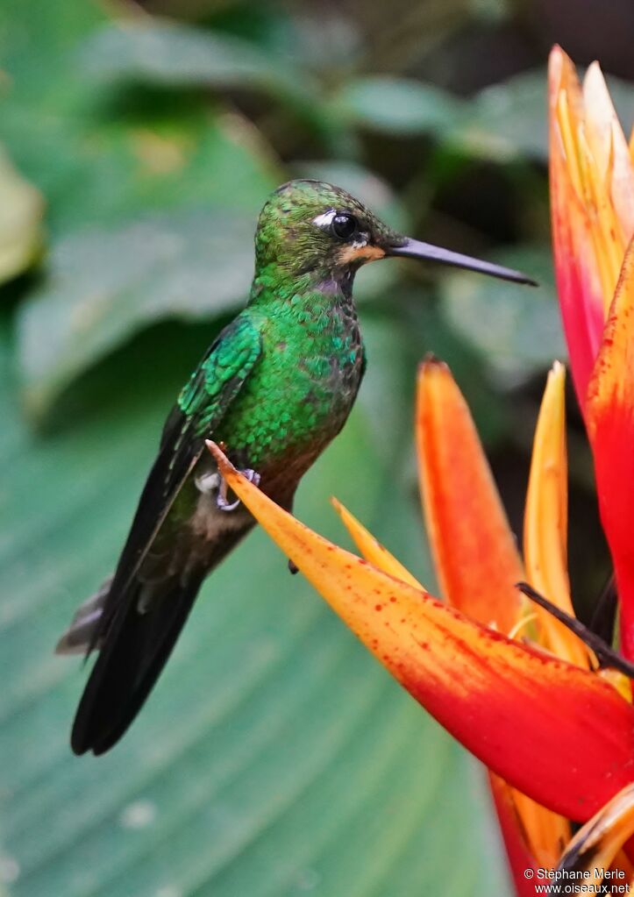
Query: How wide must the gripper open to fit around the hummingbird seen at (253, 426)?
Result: 26 mm.
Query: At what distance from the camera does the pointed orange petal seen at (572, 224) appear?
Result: 292 mm.
